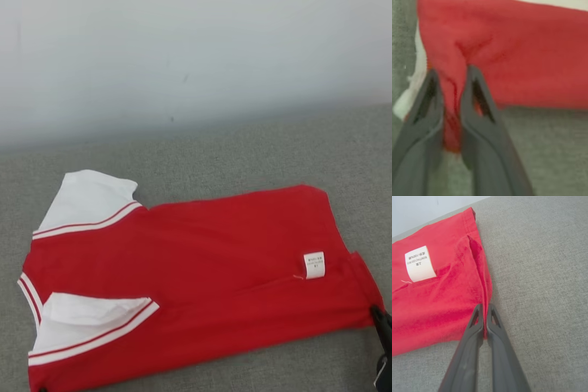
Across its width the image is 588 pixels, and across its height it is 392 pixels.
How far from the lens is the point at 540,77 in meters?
0.134

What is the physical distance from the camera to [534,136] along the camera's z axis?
0.127 metres

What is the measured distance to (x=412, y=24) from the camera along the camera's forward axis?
124 millimetres

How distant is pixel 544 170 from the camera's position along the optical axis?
4.82 inches

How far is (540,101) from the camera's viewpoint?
0.430 ft

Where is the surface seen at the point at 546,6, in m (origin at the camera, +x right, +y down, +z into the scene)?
(0.025, -0.041, 0.144)

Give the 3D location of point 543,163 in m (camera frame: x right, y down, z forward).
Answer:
(0.019, 0.024, 0.123)

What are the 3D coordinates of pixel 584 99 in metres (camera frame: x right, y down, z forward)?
(0.040, 0.000, 0.140)

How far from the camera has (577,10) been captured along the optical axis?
154 millimetres

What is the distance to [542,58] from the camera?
0.445ft

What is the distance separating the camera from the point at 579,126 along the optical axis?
0.458 feet

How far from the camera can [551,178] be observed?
0.402ft
